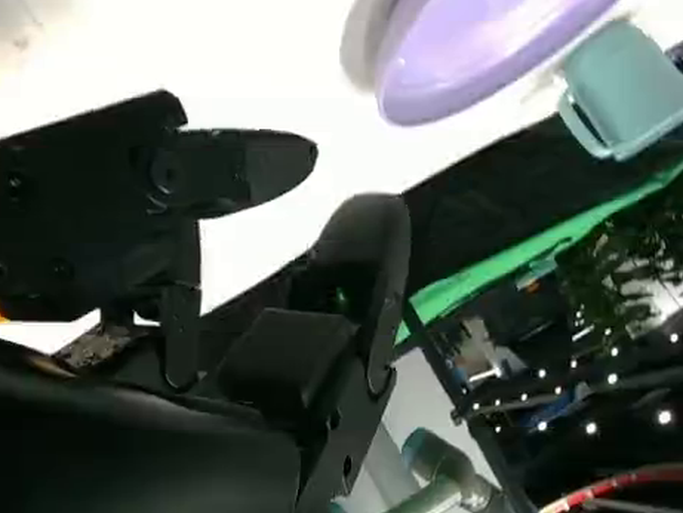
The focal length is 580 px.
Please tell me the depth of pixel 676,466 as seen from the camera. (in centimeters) 379 centimeters
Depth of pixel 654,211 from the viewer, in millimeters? 3810 millimeters
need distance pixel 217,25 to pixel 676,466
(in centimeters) 445 centimeters
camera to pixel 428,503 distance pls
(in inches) 49 inches
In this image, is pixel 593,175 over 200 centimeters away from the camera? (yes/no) no
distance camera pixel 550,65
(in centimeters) 51 centimeters
